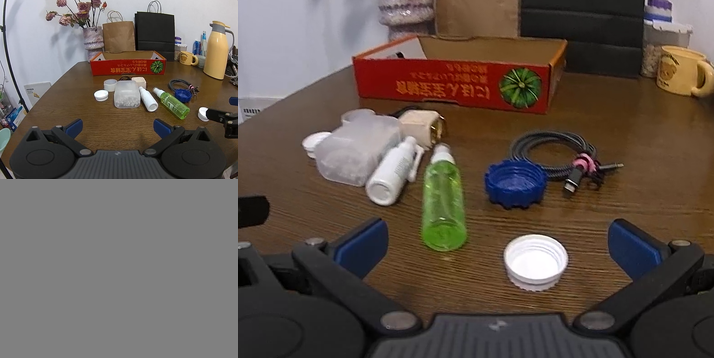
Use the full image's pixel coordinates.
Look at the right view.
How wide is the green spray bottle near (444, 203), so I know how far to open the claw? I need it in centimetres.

3.3 centimetres

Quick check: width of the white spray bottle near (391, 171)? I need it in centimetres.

3.2 centimetres

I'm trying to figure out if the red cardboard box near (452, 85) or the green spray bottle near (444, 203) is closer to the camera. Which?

The green spray bottle

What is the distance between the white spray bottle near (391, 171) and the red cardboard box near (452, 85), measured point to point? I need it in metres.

0.233 metres

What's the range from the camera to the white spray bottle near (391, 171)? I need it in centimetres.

29.1 centimetres

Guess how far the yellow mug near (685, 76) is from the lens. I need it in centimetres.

56.4 centimetres

